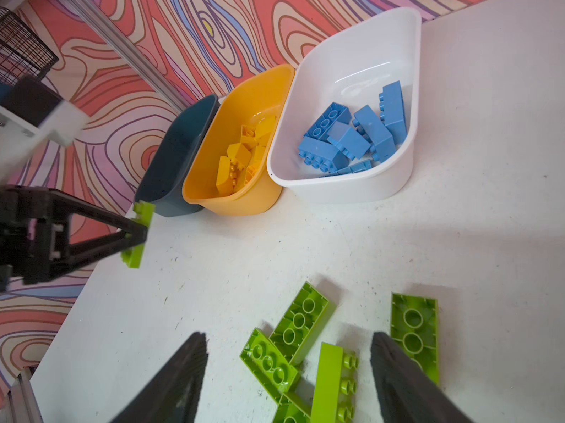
Quick one: is the dark teal container at pixel (x=160, y=173) closer to the lens than the green brick at pixel (x=307, y=315), or farther?
Farther
Which vertical direction in the image is the green brick at pixel (x=307, y=315) from the dark teal container at pixel (x=160, y=173)? Answer up or down.
Down
Someone wants to drag the white tub at pixel (x=368, y=57) to the on-edge lime brick at pixel (x=261, y=357). Do they drag it right or left in the picture?
Left
To bring the dark teal container at pixel (x=160, y=173) to the on-edge lime brick at pixel (x=261, y=357), is the motion to the right or to the left in the image?
Right
